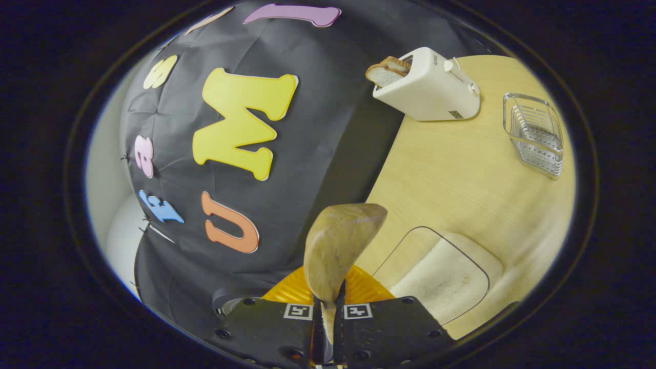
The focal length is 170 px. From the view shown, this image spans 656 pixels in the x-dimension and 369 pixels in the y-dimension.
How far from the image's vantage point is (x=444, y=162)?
0.30 meters

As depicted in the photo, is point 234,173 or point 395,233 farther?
point 234,173

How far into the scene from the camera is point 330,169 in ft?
1.62

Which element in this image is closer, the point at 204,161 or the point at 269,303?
the point at 269,303

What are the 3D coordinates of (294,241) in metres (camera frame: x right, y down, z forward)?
(-0.120, 0.191, 0.659)

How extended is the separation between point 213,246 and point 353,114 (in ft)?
2.79

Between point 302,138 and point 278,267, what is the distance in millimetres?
693

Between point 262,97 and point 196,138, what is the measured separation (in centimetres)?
27.1

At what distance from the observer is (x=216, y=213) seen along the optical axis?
567 millimetres

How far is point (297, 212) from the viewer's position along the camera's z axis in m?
0.58

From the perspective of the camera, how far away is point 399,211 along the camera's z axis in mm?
409

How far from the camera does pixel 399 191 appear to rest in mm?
432

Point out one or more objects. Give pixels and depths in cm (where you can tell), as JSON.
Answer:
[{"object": "spoon", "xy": [341, 246], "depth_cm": 8.1}, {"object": "white toaster", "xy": [428, 84]}, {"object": "clear rice container", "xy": [446, 274]}, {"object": "wire chopstick holder", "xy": [535, 133]}]

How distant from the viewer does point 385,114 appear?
41.8 centimetres

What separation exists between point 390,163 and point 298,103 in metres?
0.34

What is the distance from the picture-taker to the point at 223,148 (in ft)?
1.40

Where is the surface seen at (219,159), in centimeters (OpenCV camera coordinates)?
(-33.3, -14.8, 44.8)
